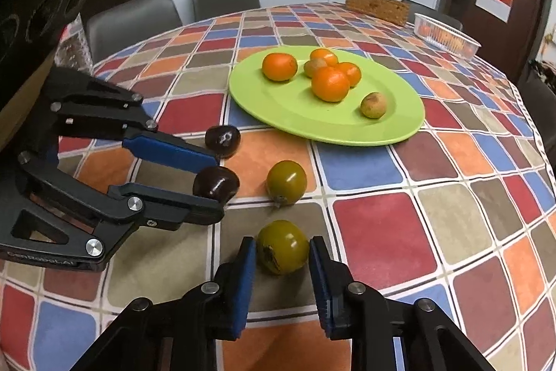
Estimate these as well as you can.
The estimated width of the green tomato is 2.9 centimetres.
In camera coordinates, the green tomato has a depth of 11.4 centimetres.
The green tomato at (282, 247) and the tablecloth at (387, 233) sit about 8.0 centimetres from each other.
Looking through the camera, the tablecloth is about 14.8 centimetres away.
